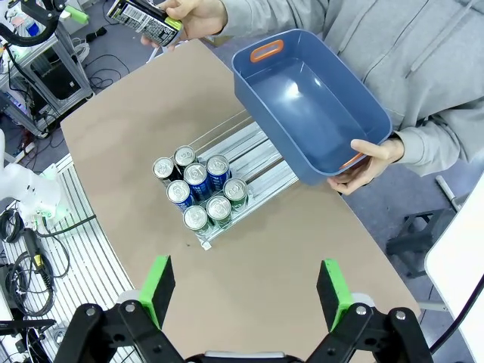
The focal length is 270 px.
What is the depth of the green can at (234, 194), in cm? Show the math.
Real span ~ 5.0 cm
Endpoints: (224, 194), (247, 194)
Span in pixels = 247 - 224 = 23 px
Depth = focal length * real span / span in pixels = 270 * 5.0 / 23 = 58.7 cm
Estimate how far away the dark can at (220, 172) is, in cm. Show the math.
Real span ~ 4.6 cm
Endpoints: (208, 174), (229, 171)
Span in pixels = sqrt((229 - 208)**2 + (174 - 171)**2) = 21 px
Depth = focal length * real span / span in pixels = 270 * 4.6 / 21 = 59.1 cm
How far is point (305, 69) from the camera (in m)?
0.546
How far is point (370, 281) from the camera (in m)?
0.644
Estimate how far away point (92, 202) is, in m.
0.718
